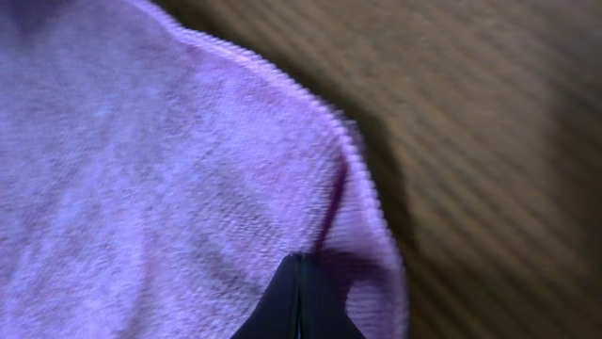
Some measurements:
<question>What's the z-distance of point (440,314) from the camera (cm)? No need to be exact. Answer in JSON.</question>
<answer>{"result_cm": 9}</answer>
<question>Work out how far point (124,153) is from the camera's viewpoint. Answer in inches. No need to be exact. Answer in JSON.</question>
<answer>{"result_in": 5}</answer>
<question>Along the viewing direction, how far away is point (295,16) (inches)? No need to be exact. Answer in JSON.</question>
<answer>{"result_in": 5}</answer>
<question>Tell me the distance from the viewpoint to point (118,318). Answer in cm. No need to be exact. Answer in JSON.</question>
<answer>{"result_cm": 11}</answer>
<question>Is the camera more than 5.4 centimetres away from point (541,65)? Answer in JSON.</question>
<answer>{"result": true}</answer>
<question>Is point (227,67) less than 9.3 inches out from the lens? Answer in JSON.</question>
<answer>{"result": true}</answer>
